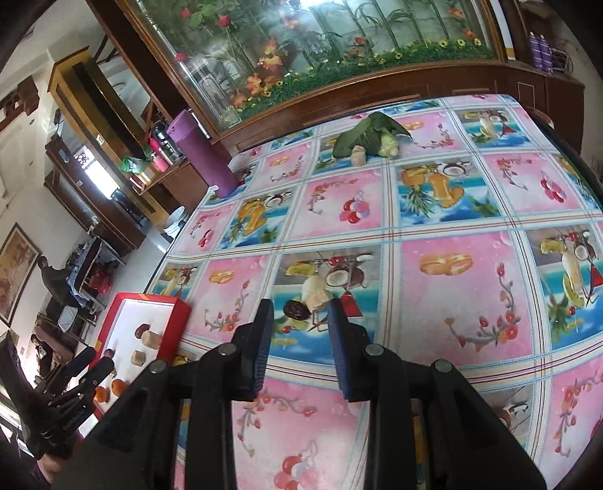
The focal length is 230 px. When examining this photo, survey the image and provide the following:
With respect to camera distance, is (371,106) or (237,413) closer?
(237,413)

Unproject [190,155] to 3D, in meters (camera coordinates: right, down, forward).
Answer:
(-0.237, -0.202, 0.437)

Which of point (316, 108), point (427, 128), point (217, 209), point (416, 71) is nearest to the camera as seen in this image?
point (427, 128)

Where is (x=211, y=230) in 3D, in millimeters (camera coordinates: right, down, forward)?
(-173, -35, 437)

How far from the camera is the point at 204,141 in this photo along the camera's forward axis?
1.415ft

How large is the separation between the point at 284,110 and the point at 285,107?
0.020 metres

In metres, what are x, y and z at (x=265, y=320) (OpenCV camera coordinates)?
(-0.014, 0.031, 0.097)

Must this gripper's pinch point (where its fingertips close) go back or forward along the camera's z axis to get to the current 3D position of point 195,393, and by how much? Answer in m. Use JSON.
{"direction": "back", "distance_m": 0.077}

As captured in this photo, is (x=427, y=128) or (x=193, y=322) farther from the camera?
(x=427, y=128)

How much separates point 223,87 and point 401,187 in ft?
4.498

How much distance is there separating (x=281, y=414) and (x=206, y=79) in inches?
62.84

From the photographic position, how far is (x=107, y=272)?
10.087ft

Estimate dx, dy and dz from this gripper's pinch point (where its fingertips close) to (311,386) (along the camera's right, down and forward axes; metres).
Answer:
(0.009, 0.082, 0.044)

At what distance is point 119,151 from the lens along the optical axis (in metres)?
1.480

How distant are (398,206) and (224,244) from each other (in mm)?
276

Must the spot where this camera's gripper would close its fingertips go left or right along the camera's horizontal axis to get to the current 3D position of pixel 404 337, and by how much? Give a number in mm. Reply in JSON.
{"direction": "right", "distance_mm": 86}

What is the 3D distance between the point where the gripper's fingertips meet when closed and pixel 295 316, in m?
0.095

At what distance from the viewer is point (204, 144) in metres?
0.432

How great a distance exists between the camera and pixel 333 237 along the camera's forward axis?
10.79 inches

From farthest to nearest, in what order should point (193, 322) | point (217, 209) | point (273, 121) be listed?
point (273, 121), point (217, 209), point (193, 322)

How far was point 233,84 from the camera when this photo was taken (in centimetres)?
108.9

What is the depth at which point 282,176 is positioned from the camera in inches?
17.40

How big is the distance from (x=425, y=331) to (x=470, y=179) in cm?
20.6

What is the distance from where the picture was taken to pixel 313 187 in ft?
1.192

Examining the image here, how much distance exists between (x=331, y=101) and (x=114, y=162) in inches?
77.30

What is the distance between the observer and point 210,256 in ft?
1.228

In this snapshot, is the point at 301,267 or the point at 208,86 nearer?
the point at 301,267
